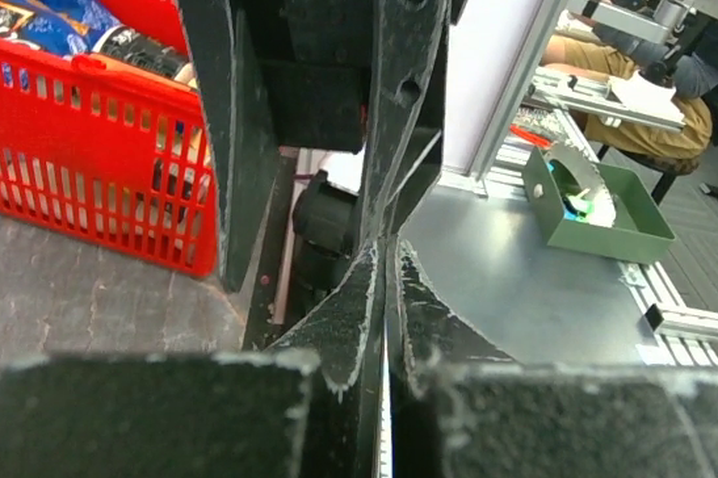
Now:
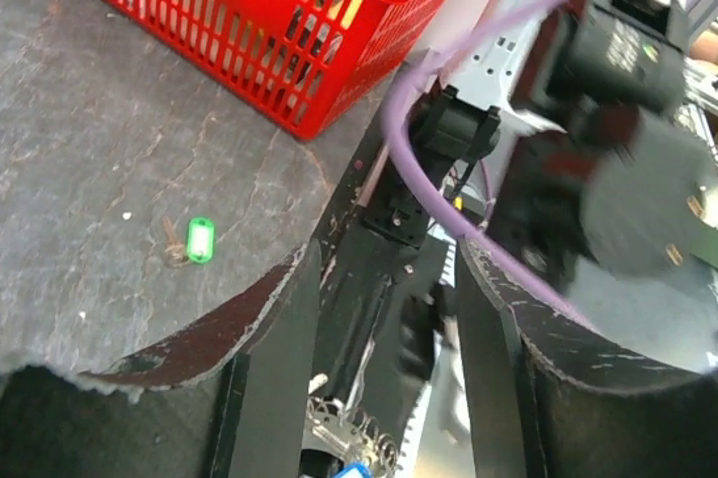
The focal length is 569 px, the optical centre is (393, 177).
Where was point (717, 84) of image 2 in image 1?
[572, 83]
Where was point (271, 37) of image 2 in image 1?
[137, 192]
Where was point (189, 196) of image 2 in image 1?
hidden
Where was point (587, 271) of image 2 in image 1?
[510, 308]
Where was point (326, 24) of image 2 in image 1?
[189, 167]
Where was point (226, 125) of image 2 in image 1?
[117, 289]
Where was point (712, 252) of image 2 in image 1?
[611, 247]
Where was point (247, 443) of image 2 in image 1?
on the gripper
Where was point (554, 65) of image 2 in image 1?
moved
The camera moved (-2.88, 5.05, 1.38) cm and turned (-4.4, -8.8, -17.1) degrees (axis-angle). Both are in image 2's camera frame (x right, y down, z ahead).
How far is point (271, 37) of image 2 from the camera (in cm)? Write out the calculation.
Match in image 1: (137, 192)
Lens distortion: small
Corrected for the turn = (137, 192) rotated by (4.4, 8.8, 17.1) degrees = (247, 89)
Parallax in y = 89 - 37 = 52 px
Pixels from centre = 89 - 177 = -88 px
Depth = (focal length × move down - pixels from centre × move ahead) / parallax = (569 × 5.05 - (-88) × 1.38) / 52 = (2873.45 - (-121.44)) / 52 = 2994.89 / 52 = 57.6 cm
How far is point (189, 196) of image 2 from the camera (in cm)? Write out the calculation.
Match in image 1: hidden, so can't triangulate
Depth by eye ≈ 53.2 cm
